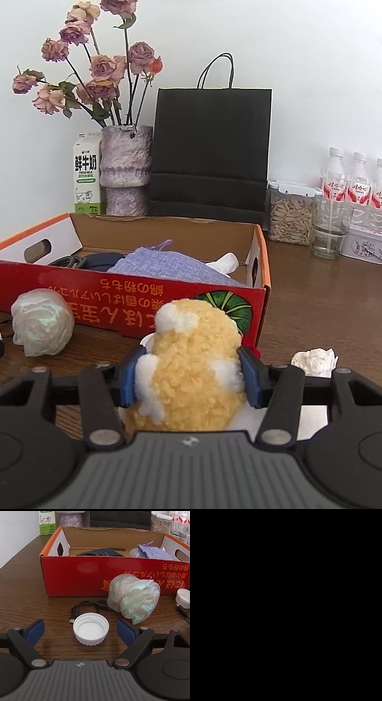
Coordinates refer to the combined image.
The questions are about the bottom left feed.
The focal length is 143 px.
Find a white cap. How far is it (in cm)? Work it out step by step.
Pixel: (90, 628)
Edges: (73, 626), (108, 631)
Size in the image = sqrt((108 - 73)^2 + (631 - 626)^2) = 35 px
Real size ≈ 4.1 cm
Distance from the camera = focal length * real size / size in the image = 143 * 4.1 / 35 = 16.8 cm
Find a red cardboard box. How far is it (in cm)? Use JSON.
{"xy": [74, 578], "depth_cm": 20.4}
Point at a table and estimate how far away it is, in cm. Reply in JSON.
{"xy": [9, 596], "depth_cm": 23.3}
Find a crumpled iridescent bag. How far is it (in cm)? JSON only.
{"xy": [133, 597], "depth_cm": 15.7}
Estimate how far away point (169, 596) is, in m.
0.225
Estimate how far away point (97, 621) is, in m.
0.166
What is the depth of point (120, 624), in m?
0.127
